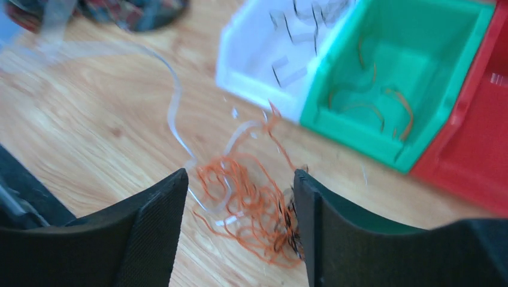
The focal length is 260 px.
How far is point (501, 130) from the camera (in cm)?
27.9
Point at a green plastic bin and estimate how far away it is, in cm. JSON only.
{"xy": [417, 37], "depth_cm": 31.0}
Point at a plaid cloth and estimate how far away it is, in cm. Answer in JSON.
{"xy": [140, 15], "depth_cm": 42.6}
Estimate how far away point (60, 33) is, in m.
0.472
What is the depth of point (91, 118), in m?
0.386
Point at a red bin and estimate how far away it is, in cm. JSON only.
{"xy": [475, 149], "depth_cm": 27.6}
